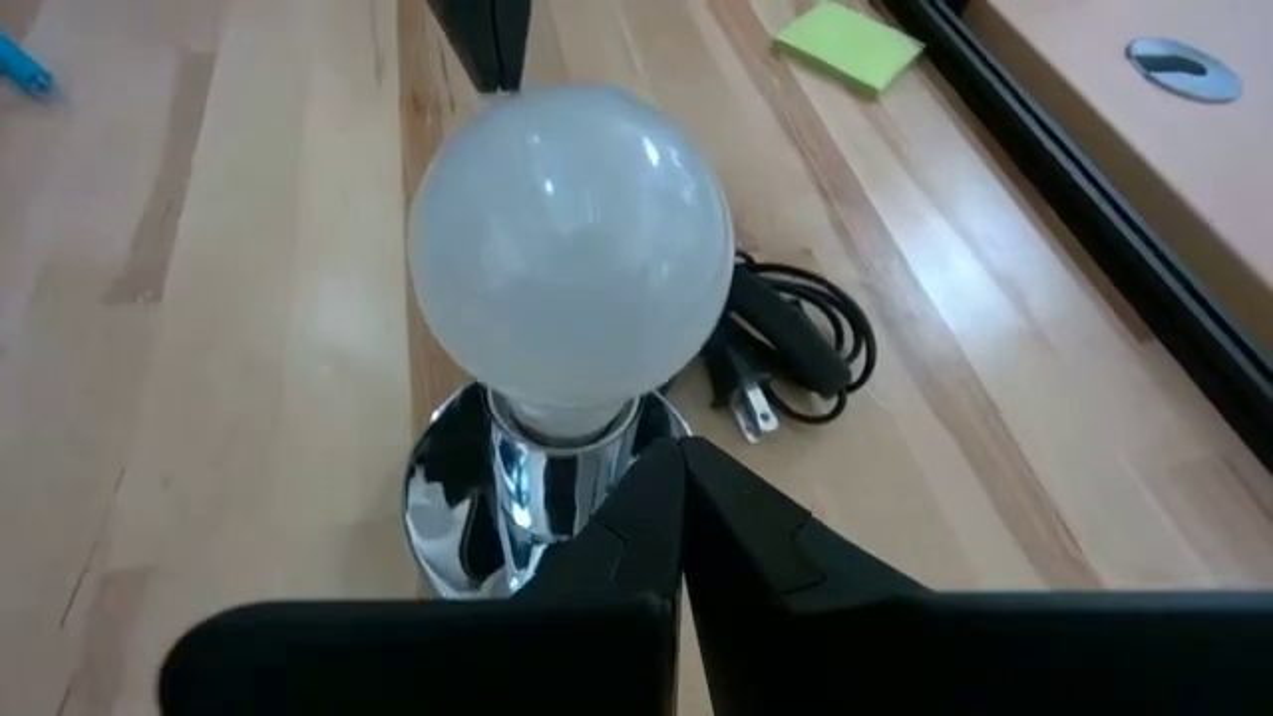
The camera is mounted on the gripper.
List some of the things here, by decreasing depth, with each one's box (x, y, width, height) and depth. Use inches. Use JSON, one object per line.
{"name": "green sticky note pad", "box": [776, 2, 147, 91], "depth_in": 15.9}
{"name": "black power cord", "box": [702, 251, 175, 191], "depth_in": 9.8}
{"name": "white light bulb", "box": [410, 86, 324, 352], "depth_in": 4.2}

